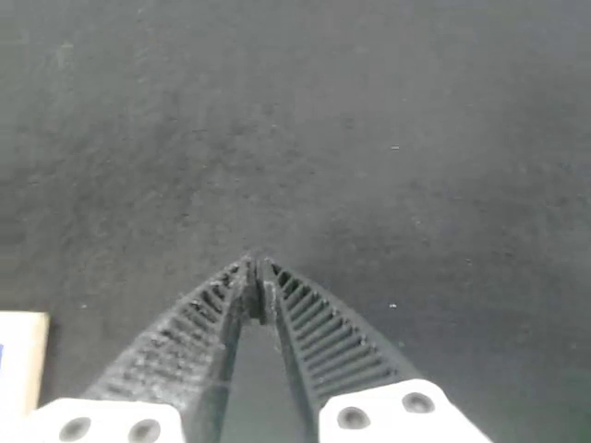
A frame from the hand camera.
More than 30cm between the camera and the tray at pixel (20, 368)?
no
How long would a straight line from pixel (81, 365) to pixel (580, 334) be? Measure in cm.
approx. 18.6cm
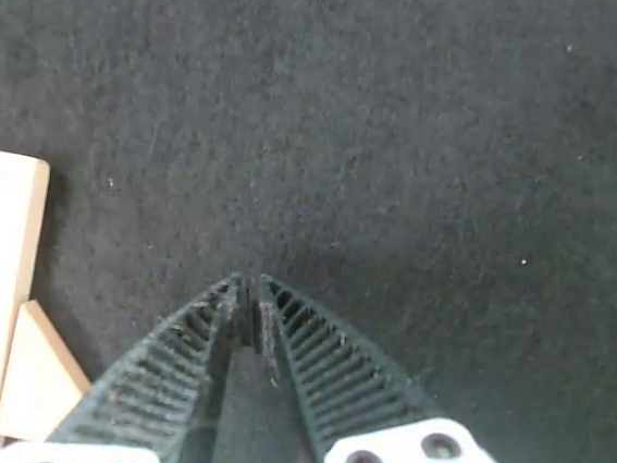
More than 8.8cm between the camera and pixel (2, 81)?
yes
How long would a straight line from pixel (208, 75) to the small pale wooden triangle at pixel (35, 386) be? Measure in cm.
approx. 9.7cm
